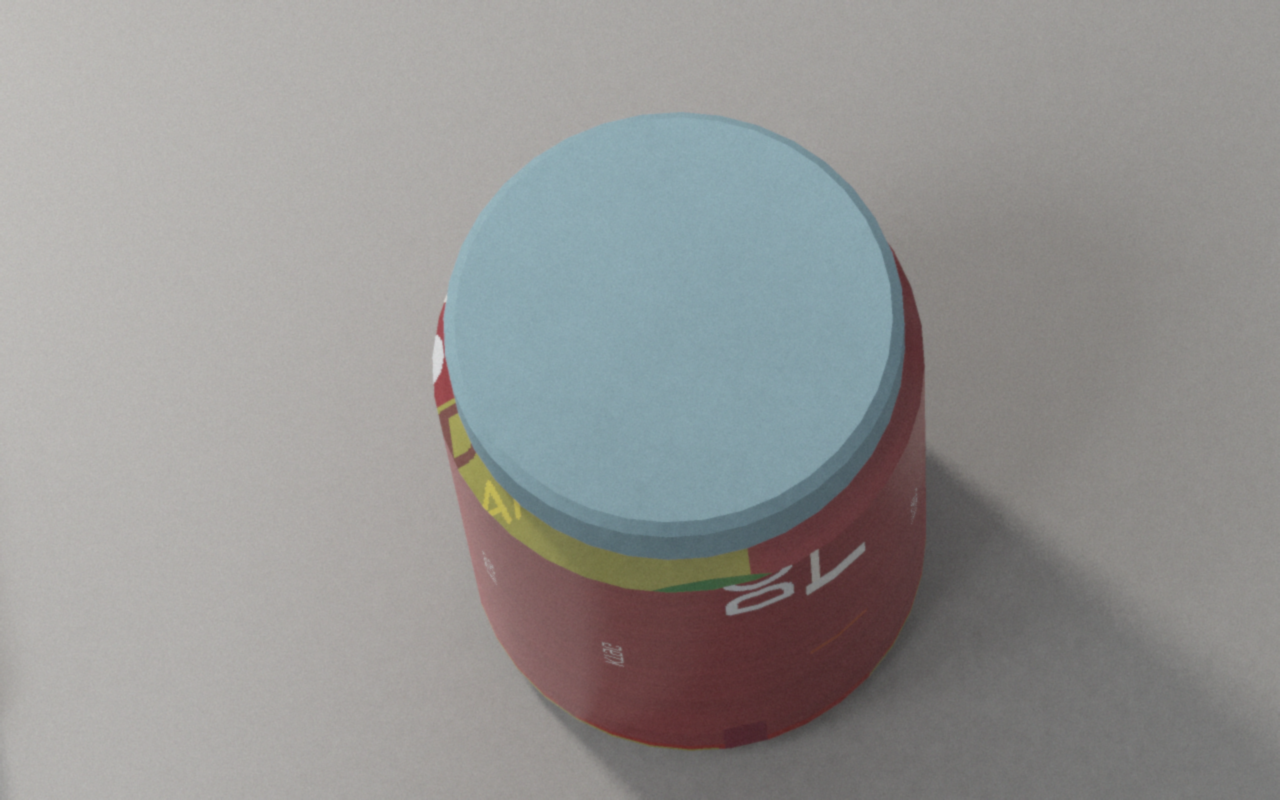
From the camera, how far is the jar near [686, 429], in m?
0.939
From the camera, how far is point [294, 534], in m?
1.056
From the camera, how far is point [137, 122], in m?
1.091
